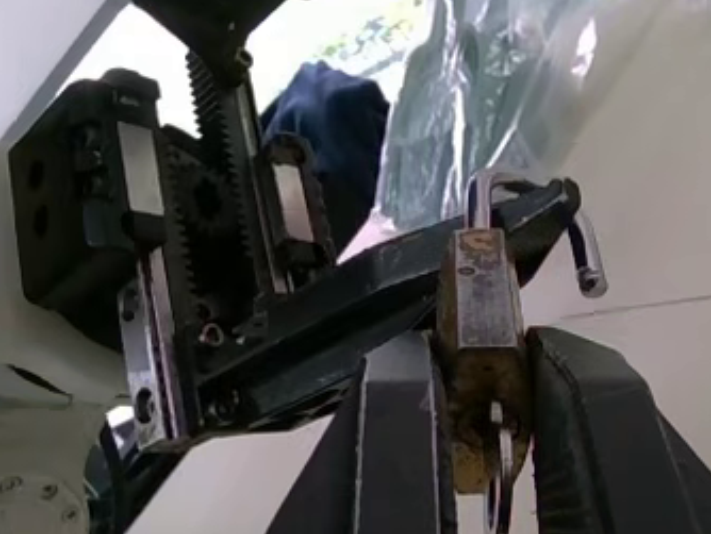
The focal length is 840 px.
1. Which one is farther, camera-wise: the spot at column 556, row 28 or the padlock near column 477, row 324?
the spot at column 556, row 28
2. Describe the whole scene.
Two dark gripper jaws at the bottom hold a worn brass padlock with its shackle open and a key ring hanging from it. The shackle is around a black finger of another mechanical gripper, which has toothed racks and metal rails. Behind them are a pale surface, clear crinkled plastic and some dark blue fabric.
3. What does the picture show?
A robot gripper is holding an open padlock that is hooked over the black finger of another gripper.
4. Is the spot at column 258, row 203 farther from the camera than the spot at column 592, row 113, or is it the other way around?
the spot at column 592, row 113
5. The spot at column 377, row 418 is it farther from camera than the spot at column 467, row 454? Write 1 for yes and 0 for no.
0
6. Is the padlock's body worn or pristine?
Worn
